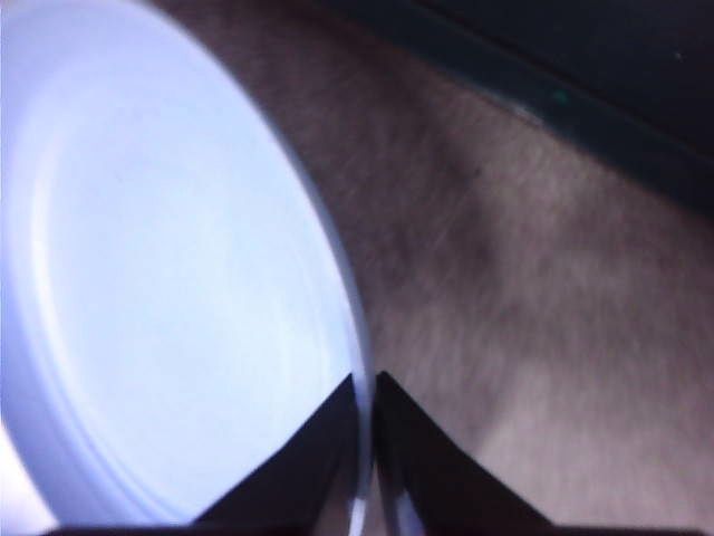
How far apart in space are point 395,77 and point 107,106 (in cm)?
9.2

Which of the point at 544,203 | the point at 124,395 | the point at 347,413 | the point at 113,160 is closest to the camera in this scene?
the point at 347,413

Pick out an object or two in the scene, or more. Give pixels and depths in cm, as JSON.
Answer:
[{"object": "light-blue plate", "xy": [146, 280], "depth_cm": 17.5}, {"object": "flat black tray", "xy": [580, 67], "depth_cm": 11.4}]

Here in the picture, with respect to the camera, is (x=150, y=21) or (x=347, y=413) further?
(x=150, y=21)

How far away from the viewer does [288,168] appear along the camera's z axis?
0.132 meters

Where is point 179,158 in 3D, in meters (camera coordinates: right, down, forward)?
(-0.056, -0.032, 0.151)

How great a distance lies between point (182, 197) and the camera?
155 mm

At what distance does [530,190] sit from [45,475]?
0.686ft

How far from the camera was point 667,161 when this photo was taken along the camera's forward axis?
0.110m

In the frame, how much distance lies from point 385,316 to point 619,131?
0.078 meters

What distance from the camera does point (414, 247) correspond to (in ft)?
0.470

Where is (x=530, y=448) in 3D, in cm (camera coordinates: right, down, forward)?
(4.6, 5.1, 14.0)

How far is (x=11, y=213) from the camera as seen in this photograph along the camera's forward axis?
0.662ft

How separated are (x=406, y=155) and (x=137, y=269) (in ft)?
0.339

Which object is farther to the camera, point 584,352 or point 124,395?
point 124,395

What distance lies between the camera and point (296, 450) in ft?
0.275

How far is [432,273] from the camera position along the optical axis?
5.61 inches

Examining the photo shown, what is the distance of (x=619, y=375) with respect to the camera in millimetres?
127
